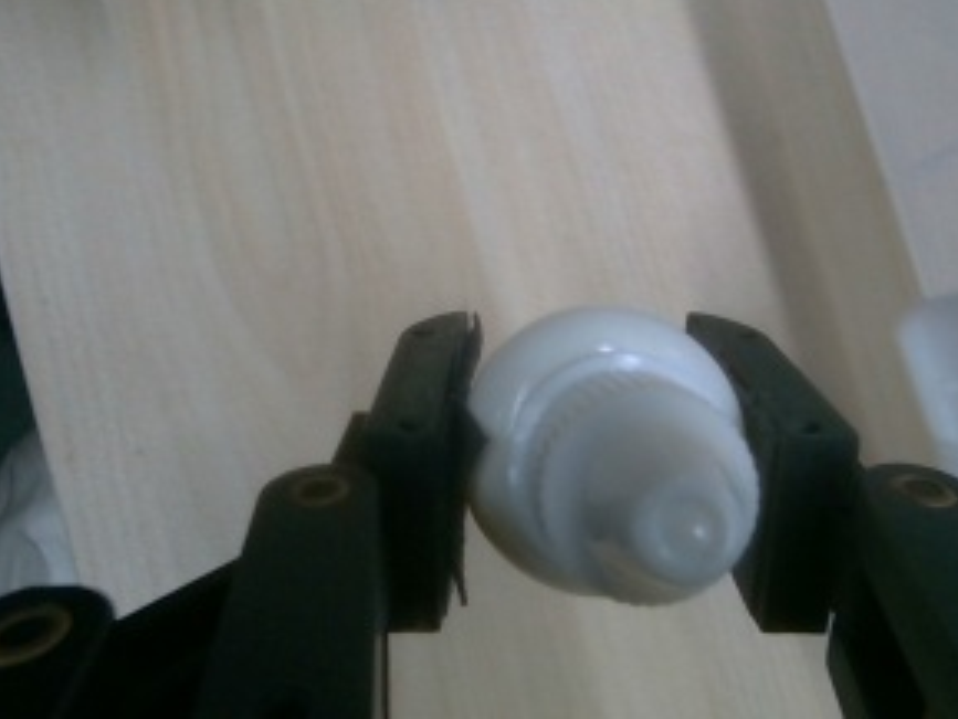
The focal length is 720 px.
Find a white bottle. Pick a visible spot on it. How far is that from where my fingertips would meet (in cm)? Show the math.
Where the fingertips would meet: at (565, 376), depth: about 11.2 cm
White bottle: at (614, 482), depth: about 7.0 cm
Forward = object depth - fingertip depth = 7.0 - 11.2 = -4.2 cm
Right of the fingertips: about 0.1 cm
Down from the fingertips: about 0.7 cm
Straight-line distance = sqrt(forward^2 + right^2 + down^2) = sqrt((-4.2)^2 + 0.1^2 + 0.7^2) = 4.3 cm
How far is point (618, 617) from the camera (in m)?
0.175
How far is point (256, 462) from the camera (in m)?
0.173
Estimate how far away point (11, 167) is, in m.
0.172
